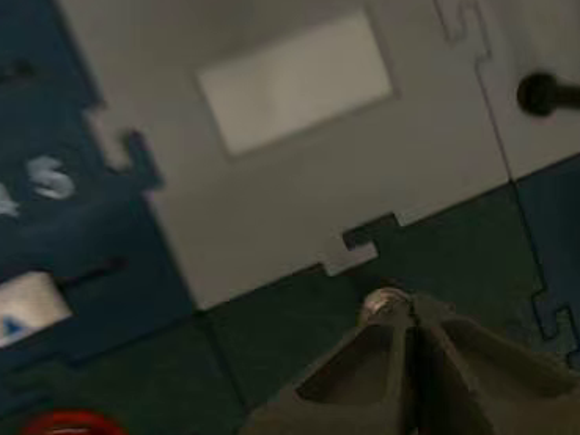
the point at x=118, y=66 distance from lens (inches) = 7.2
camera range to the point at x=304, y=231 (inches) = 7.7
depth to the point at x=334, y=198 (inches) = 7.7
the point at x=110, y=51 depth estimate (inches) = 7.1
